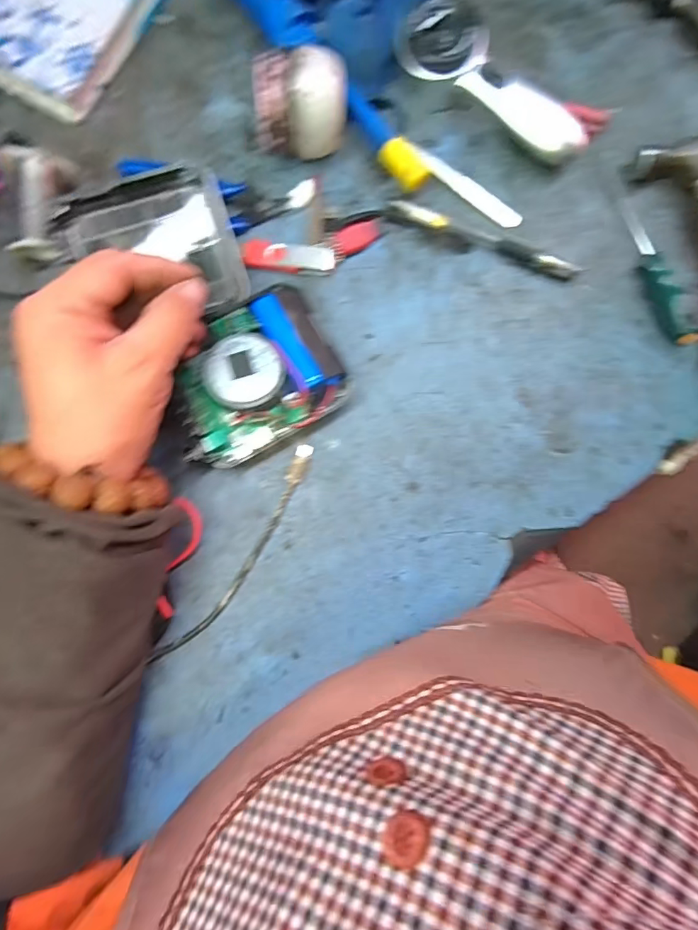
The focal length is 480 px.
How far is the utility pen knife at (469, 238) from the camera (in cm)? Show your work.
Opposite edges: (386, 205), (577, 274)
Real size parallel to the image plane ~ 15.0 cm
Size in the image = sqrt((577 - 386)**2 + (274 - 205)**2) = 203 px
Depth = focal length * real size / size in the image = 480 * 15.0 / 203 = 35.5 cm
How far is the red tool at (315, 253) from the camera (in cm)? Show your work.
Opposite edges: (242, 258), (380, 235)
Real size parallel to the image plane ~ 10.2 cm
Size in the image = sqrt((380 - 242)**2 + (258 - 235)**2) = 140 px
Depth = focal length * real size / size in the image = 480 * 10.2 / 140 = 35.0 cm
